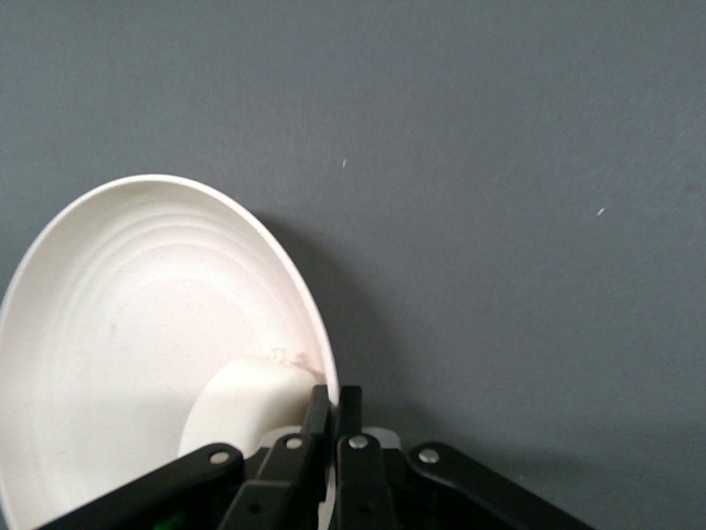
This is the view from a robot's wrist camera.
I want the depth gap: how far behind the off-white bun at x=244, y=402 is the round cream plate at x=122, y=320 (cm)? Number only.
4.1
I want the depth gap: how far behind pixel x=677, y=56 is pixel x=89, y=210 (cm)? Number only.
2.8
Guess how far pixel x=654, y=427 is from the lens. Measure in cm. Number only.
15.8
hey which is further back, pixel x=608, y=469 or pixel x=355, y=108
pixel x=355, y=108
